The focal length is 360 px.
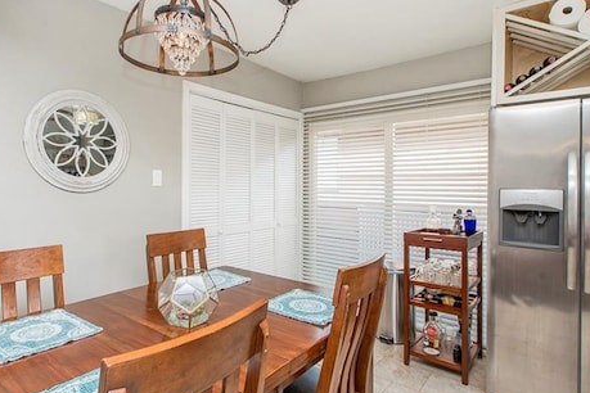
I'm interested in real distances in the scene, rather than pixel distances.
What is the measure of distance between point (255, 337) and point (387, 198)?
2.90m

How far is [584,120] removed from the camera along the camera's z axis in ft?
6.66

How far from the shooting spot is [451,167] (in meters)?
3.26

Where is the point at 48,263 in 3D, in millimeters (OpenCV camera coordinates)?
(-1128, 308, 1530)

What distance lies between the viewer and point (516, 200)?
86.0 inches

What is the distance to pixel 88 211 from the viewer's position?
211cm

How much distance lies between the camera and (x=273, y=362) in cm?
112

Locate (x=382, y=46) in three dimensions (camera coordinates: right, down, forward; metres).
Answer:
(0.69, -1.21, 3.11)

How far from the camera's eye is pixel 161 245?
205 centimetres

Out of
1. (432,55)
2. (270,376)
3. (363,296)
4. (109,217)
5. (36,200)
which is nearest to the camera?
(270,376)

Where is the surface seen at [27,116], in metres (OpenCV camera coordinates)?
(-1.46, -0.44, 1.85)

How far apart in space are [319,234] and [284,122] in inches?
49.2

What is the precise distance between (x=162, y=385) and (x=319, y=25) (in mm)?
2626

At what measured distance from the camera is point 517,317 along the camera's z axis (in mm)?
2213

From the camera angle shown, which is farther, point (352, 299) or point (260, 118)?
point (260, 118)

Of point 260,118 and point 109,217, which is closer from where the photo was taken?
point 109,217

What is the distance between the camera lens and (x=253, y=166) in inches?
136

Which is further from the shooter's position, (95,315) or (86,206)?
(86,206)

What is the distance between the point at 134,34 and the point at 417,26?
218 cm

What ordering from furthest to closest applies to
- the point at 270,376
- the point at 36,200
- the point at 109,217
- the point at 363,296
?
1. the point at 109,217
2. the point at 36,200
3. the point at 363,296
4. the point at 270,376

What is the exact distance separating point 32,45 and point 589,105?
2.92m

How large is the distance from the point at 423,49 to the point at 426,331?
2.26m

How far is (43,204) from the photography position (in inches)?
75.1
